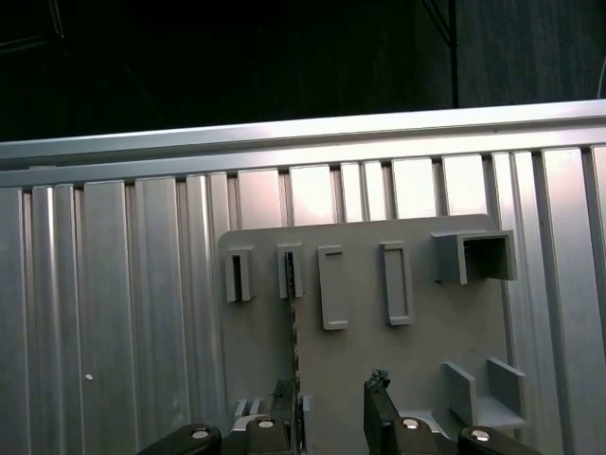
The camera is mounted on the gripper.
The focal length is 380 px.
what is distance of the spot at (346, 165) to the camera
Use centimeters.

28.9

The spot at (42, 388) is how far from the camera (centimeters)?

27.7

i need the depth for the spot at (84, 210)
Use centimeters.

28.4

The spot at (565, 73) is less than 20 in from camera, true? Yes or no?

No.

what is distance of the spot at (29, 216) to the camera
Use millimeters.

284

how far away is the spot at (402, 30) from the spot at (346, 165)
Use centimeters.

105.5

